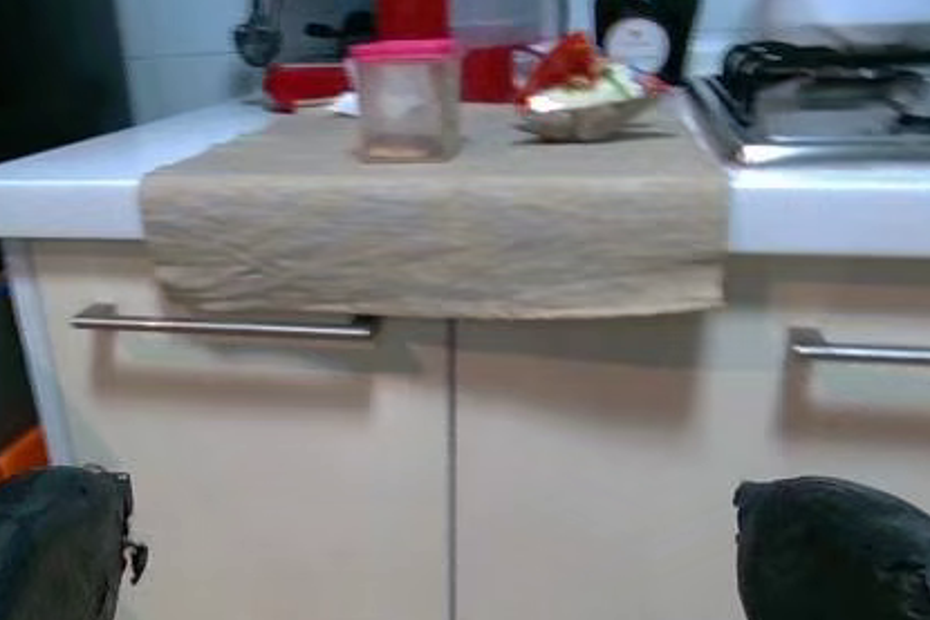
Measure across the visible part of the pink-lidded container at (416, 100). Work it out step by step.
Real size ≈ 5.9 cm
Opposite edges: (358, 103), (457, 99)
Size in the image = √((457 − 358)² + (103 − 99)²) = 99 px
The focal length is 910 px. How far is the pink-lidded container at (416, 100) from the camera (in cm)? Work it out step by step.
Distance from the camera = focal length × real size / size in the image = 910 × 5.9 / 99 = 54.2 cm
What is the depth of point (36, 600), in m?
0.073
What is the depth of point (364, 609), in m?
0.656
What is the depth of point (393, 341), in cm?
56.1
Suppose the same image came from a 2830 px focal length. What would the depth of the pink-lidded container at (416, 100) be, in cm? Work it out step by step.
Distance from the camera = focal length × real size / size in the image = 2830 × 5.9 / 99 = 168.7 cm
